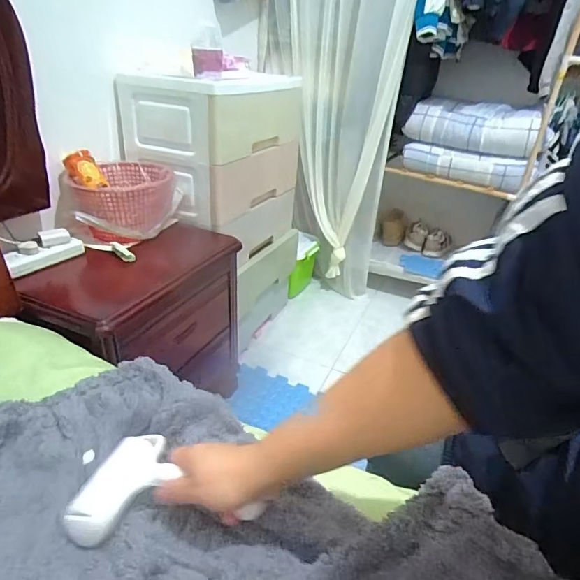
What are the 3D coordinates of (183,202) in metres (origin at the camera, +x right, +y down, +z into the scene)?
(-0.260, -0.214, 1.065)

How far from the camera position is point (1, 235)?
812 millimetres

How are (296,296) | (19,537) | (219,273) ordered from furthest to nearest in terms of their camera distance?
(296,296)
(219,273)
(19,537)

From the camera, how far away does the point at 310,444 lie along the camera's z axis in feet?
1.124

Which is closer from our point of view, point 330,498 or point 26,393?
point 330,498

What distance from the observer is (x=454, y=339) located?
0.866ft

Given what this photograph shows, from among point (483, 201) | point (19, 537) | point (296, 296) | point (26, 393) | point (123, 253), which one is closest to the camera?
point (19, 537)

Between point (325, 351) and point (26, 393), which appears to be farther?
point (325, 351)

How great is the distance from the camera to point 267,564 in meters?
0.381

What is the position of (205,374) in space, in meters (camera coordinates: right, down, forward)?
(-0.215, 0.216, 1.111)

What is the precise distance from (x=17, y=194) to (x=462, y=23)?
1295mm

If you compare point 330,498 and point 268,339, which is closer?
point 330,498

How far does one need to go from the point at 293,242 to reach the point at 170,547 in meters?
1.216

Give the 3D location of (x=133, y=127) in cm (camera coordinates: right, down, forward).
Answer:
(-37.5, -38.8, 104.2)

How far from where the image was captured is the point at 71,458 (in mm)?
447

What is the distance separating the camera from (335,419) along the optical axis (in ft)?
1.103

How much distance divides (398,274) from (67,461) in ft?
4.605

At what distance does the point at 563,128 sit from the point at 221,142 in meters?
1.092

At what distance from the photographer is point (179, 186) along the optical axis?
1.044 metres

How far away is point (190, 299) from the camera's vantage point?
94.6 centimetres

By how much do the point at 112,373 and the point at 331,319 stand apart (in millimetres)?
1141

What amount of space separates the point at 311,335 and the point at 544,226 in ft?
4.254

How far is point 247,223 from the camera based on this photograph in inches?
49.38
